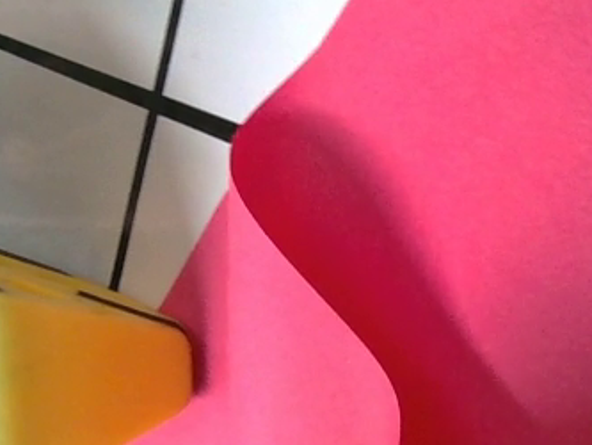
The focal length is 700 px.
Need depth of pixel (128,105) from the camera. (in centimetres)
15.8 centimetres
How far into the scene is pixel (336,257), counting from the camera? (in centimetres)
11.0 centimetres
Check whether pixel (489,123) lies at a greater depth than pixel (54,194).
no
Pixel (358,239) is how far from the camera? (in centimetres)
10.7 centimetres
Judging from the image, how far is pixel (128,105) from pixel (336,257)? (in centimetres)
7.0 centimetres
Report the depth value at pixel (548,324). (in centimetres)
8.6 centimetres
